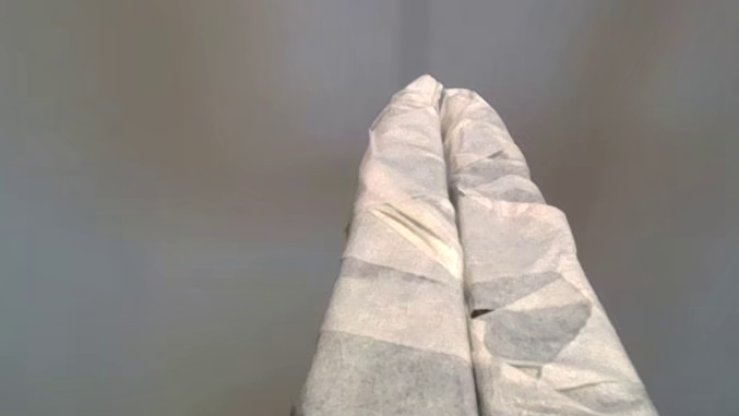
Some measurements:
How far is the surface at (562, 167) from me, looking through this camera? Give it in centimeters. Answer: 62.3 cm.
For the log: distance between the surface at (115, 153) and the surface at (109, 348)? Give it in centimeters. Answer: 28.6 cm.
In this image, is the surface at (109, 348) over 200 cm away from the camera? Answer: Nope.
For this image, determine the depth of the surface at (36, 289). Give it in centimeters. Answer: 69.7 cm.
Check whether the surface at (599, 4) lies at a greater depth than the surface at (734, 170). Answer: Nope.
